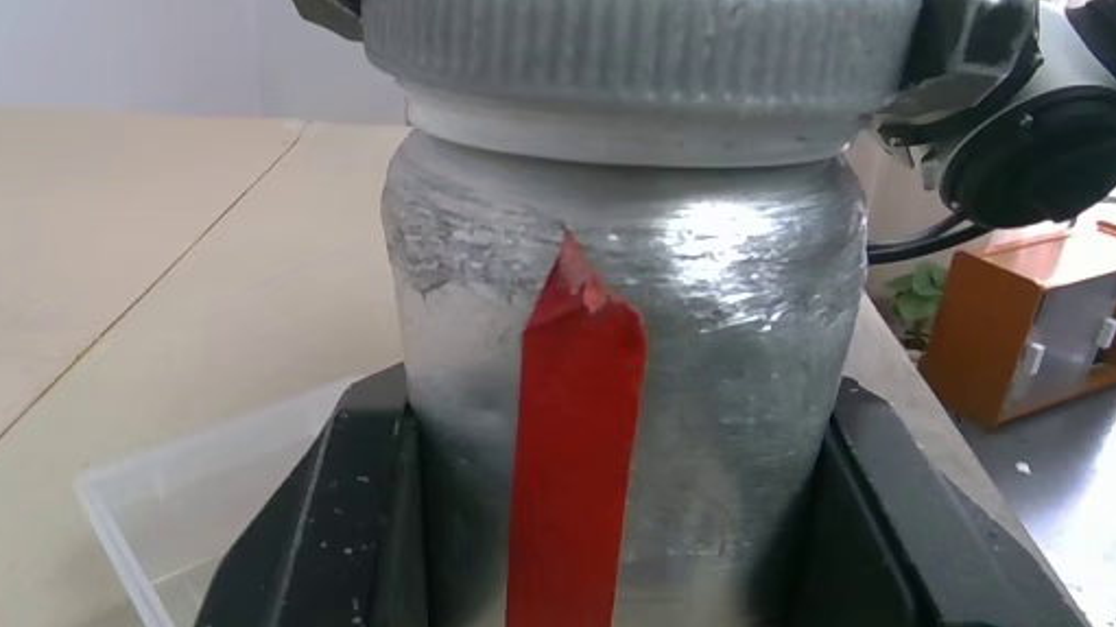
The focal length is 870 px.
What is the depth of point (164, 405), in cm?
32.3
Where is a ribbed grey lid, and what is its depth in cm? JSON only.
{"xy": [540, 14], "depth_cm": 5.7}
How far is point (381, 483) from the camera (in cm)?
7.0
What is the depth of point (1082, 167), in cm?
27.0
